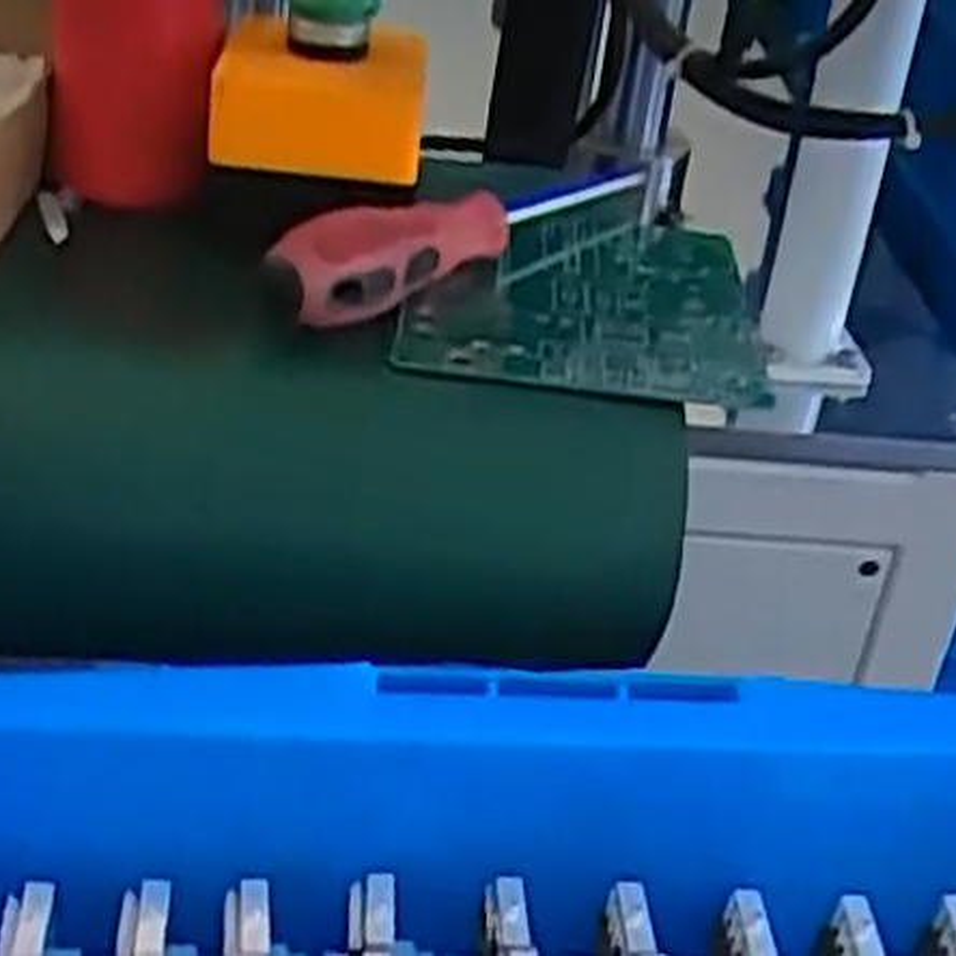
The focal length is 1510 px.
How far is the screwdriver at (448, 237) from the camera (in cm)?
52.3
